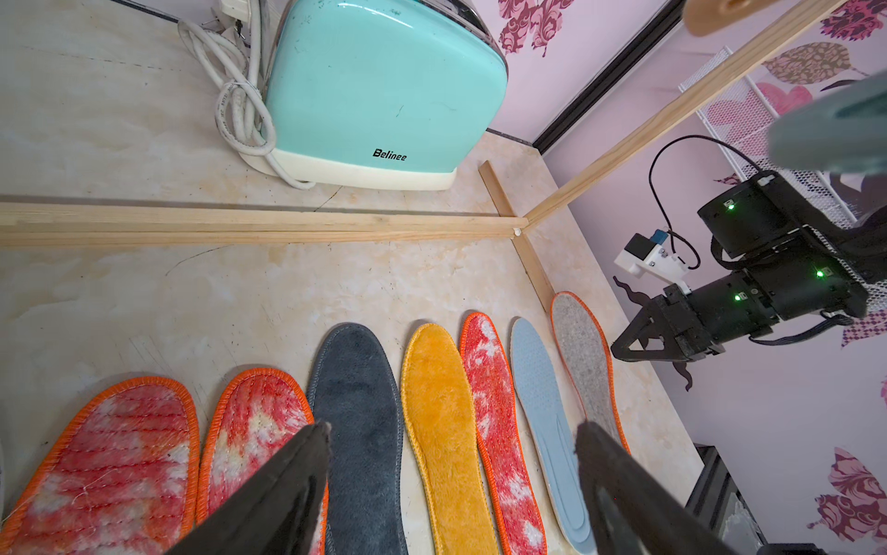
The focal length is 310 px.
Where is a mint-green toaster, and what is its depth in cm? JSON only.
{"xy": [389, 77], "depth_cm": 27.3}
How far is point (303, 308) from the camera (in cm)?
28.0
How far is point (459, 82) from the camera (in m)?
0.31
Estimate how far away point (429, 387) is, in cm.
31.0
